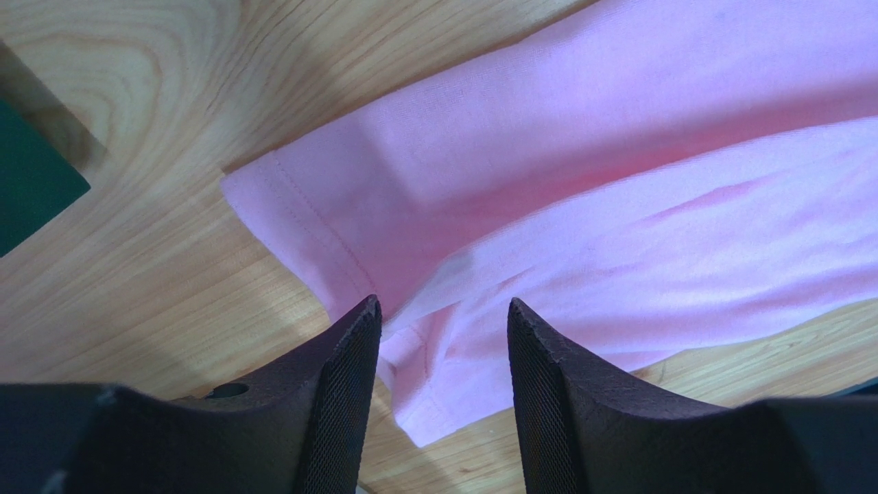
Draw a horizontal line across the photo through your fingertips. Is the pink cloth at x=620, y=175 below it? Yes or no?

No

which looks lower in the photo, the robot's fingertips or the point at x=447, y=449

The point at x=447, y=449

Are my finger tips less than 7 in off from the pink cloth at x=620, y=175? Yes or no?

Yes

